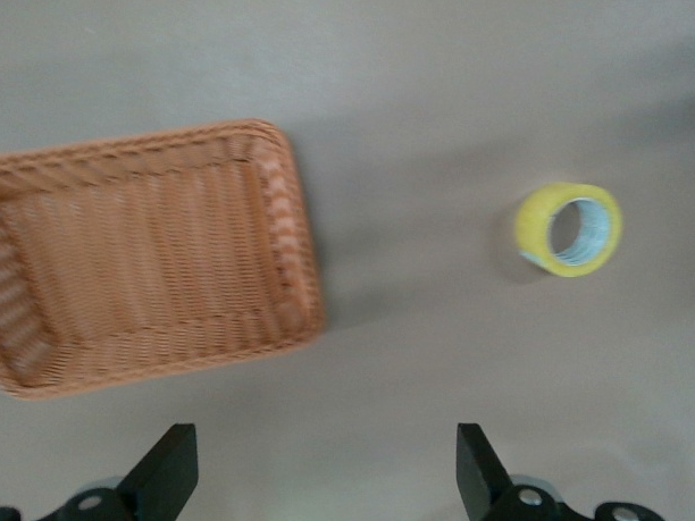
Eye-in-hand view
Query: Between the spot at pixel (124,140) and the spot at pixel (410,253), which is nearer the lens?
[A] the spot at pixel (410,253)
[B] the spot at pixel (124,140)
Result: B
